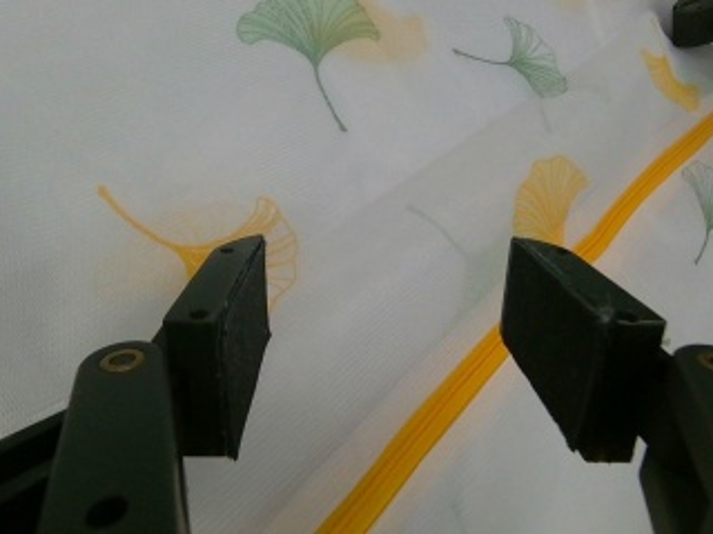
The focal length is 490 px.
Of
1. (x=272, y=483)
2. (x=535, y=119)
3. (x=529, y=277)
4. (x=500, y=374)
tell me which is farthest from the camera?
(x=535, y=119)

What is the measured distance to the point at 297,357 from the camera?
0.485ft

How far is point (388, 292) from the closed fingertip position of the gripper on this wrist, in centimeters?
5.5

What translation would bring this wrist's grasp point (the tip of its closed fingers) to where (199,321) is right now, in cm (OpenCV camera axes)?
(-3.0, 0.6, -3.9)

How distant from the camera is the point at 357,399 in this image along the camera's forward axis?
5.96 inches

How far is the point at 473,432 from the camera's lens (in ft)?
0.54

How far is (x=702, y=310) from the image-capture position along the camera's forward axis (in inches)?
9.06

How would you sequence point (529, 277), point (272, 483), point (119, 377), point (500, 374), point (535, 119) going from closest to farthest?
point (119, 377) < point (529, 277) < point (272, 483) < point (500, 374) < point (535, 119)

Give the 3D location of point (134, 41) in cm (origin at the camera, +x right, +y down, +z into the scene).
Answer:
(-7.3, -7.4, 15.5)

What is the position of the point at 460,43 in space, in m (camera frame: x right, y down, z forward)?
(0.046, -0.099, 0.214)

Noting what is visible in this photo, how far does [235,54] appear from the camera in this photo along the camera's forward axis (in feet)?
0.55

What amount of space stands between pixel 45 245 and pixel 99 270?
0.01 meters

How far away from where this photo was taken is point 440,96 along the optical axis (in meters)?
0.20

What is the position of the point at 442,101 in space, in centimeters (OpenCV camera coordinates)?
(3.5, -6.8, 20.1)

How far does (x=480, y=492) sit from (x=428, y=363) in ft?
0.15

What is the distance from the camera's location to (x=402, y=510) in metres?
0.15

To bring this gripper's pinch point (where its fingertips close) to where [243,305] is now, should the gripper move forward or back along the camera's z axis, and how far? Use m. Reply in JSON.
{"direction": "back", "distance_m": 0.024}

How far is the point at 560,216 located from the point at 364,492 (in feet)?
0.45

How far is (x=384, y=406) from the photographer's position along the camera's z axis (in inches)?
6.07

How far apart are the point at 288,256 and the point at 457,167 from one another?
0.266ft

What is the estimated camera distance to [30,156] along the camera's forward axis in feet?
0.44

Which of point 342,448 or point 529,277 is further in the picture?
point 342,448

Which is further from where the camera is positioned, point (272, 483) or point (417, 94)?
point (417, 94)

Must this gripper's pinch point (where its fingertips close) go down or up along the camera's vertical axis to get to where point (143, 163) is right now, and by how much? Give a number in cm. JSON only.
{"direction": "up", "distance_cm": 3.4}

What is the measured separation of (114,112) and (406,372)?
0.407 ft

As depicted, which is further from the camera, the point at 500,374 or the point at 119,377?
the point at 500,374

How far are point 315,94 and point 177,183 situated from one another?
62 millimetres
